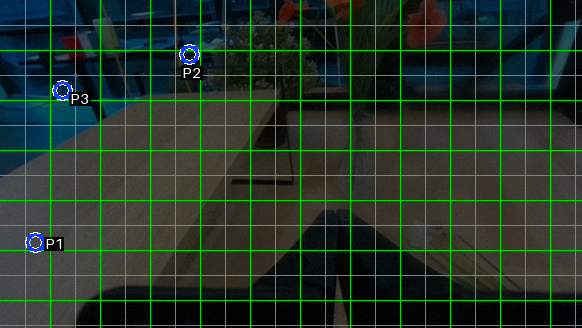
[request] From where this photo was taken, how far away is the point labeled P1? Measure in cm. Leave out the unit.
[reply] 19.6
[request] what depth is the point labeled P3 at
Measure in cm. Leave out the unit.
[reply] 351.4
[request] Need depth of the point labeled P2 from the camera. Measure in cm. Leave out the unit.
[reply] 179.7
